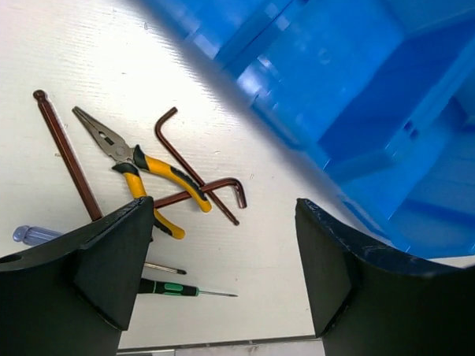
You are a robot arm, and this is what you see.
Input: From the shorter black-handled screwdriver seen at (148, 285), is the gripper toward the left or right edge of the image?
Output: Right
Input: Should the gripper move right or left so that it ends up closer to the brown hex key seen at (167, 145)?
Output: Left
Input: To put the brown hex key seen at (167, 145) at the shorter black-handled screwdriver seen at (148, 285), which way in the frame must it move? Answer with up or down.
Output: Down
